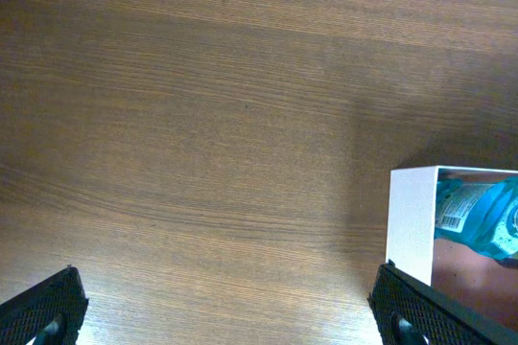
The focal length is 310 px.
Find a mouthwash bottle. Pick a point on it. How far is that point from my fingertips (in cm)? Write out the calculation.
Where the fingertips would meet: at (228, 283), depth ≈ 9.5 cm
Mouthwash bottle: at (486, 211), depth ≈ 27.3 cm
Ahead = object depth − fingertip depth = 27.3 − 9.5 = 17.8 cm
Right of the fingertips ≈ 22.7 cm
Down from the fingertips ≈ 0.0 cm
Straight-line distance = √(ahead² + right² + down²) = √(17.8² + 22.7² + 0.0²) = 28.8 cm
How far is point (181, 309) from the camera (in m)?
0.40
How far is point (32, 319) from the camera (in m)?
0.07
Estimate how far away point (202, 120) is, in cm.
40.3
